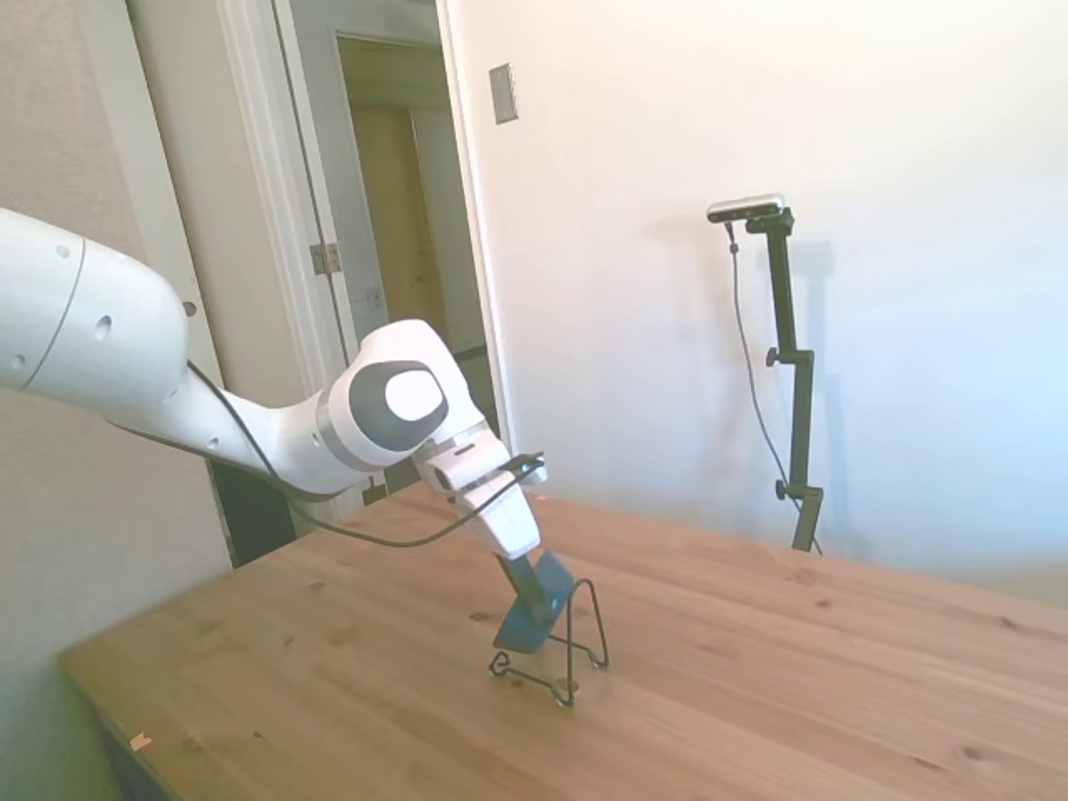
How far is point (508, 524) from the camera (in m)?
0.60
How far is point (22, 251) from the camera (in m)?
0.39
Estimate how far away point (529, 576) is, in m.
0.68
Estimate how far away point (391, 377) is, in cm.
58.2
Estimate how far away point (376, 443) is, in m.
0.57
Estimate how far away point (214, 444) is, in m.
0.57
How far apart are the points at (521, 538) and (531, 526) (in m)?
0.01
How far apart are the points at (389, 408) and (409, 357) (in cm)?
8.1
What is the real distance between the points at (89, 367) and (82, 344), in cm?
1.6
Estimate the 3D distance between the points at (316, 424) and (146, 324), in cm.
18.7
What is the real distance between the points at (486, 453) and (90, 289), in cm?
33.5
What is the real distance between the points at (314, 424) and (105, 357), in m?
0.20
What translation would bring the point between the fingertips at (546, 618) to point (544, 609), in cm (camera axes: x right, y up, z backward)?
-0.2, 1.2, 0.9
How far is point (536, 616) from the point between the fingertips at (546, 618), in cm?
1.7
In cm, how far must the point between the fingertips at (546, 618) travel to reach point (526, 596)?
3.9
